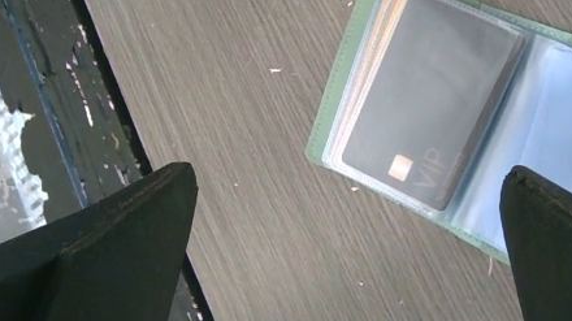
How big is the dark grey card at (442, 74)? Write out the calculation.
True size ≈ 8.5 cm
Endpoints: (394, 187), (470, 10)
Size in the image = √((470 - 394)² + (187 - 10)²) = 193 px
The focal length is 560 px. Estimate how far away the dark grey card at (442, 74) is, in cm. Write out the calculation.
Distance = focal length · true size / size in the image = 560 · 8.5 / 193 = 24.7 cm
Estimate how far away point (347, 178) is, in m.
0.29
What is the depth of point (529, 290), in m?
0.12
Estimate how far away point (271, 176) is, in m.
0.32
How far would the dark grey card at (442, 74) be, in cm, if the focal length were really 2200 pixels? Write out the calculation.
Distance = focal length · true size / size in the image = 2200 · 8.5 / 193 = 96.9 cm
